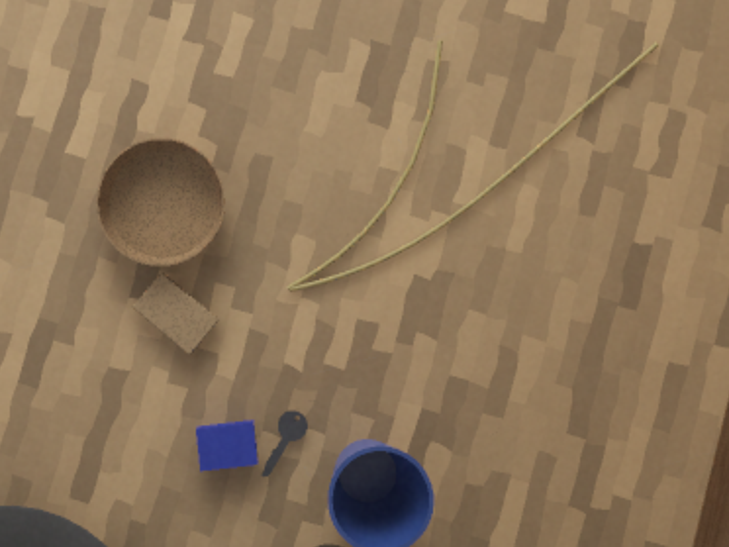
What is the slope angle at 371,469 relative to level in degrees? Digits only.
0
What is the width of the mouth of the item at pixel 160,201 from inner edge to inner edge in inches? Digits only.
3.6
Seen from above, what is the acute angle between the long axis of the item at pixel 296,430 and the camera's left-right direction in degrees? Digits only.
50
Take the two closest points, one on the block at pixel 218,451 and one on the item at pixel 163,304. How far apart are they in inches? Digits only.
2.1
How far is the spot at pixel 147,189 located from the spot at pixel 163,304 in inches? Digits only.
3.4
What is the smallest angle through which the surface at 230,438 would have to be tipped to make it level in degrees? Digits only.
0
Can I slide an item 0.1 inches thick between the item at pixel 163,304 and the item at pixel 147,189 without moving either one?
yes
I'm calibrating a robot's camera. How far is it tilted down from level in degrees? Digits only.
85
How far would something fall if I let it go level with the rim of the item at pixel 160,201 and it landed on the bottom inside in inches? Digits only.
0.9
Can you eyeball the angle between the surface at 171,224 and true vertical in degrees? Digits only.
90
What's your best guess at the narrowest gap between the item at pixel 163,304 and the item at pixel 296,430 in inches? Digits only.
3.2
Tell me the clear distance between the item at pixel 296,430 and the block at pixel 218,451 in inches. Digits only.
0.2
